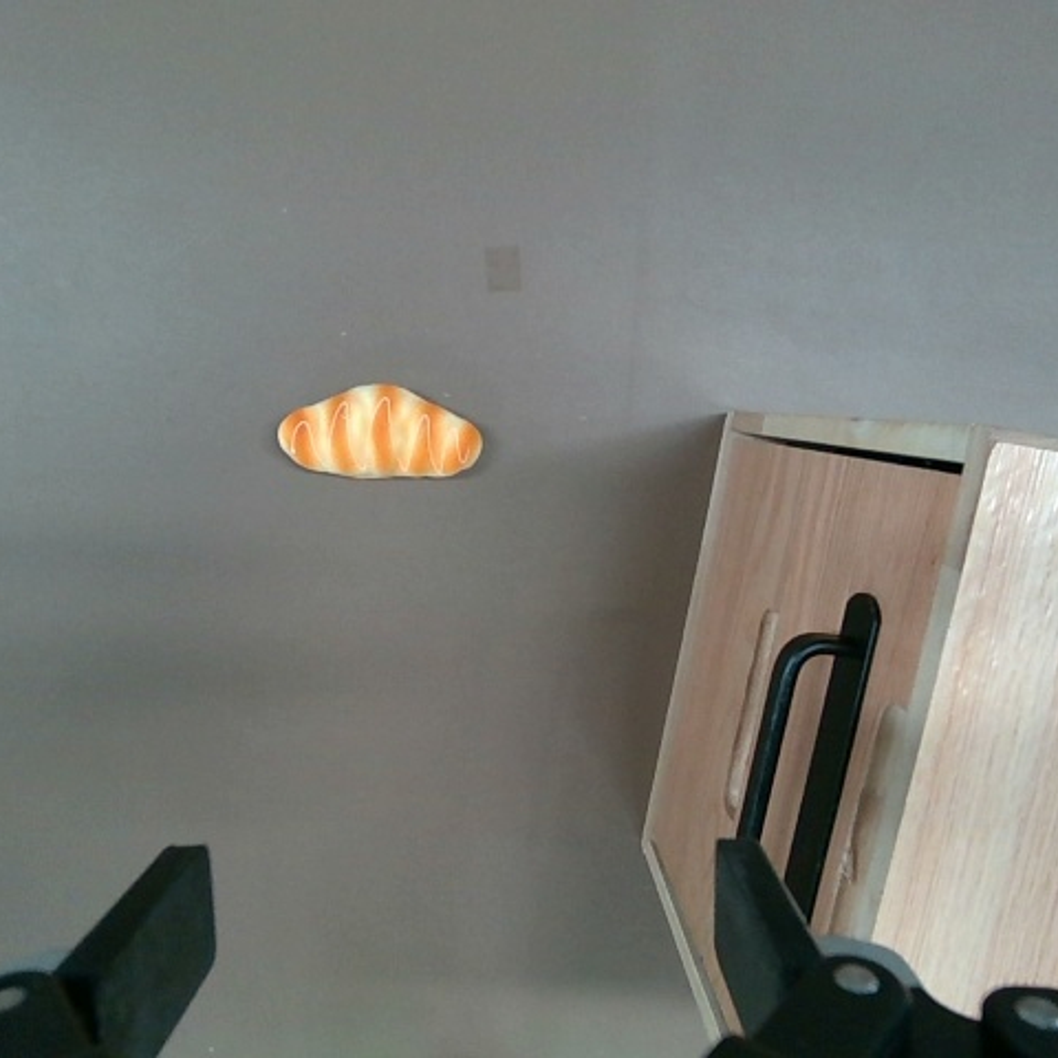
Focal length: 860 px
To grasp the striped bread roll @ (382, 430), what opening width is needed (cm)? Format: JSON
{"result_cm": 6.3}

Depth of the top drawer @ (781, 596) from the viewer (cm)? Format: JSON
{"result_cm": 46.7}

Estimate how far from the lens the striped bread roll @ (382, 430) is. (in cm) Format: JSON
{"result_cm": 56.6}

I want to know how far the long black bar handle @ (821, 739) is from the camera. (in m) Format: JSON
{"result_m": 0.387}

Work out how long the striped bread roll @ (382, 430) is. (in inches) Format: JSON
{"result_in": 5.4}

